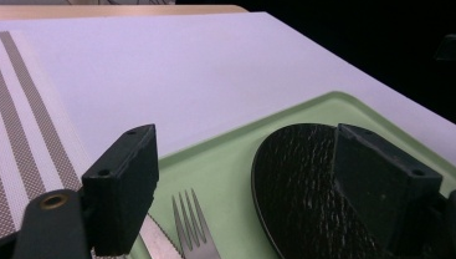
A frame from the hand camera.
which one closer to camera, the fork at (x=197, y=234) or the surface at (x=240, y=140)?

fork at (x=197, y=234)

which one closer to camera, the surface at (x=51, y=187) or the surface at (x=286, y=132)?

surface at (x=51, y=187)

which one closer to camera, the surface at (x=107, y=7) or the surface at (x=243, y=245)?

surface at (x=243, y=245)

